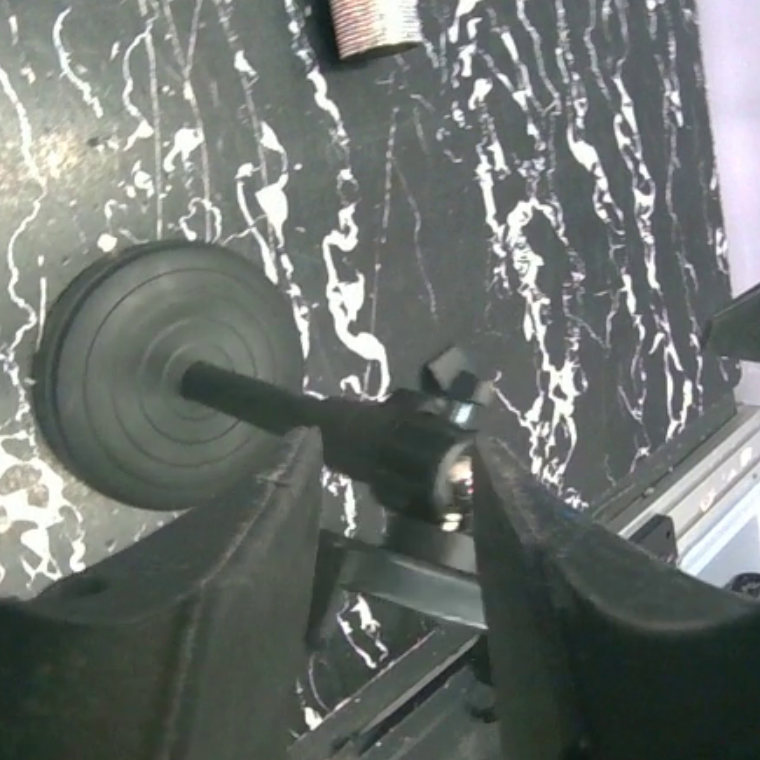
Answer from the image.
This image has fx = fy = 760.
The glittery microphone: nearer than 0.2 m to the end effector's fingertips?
nope
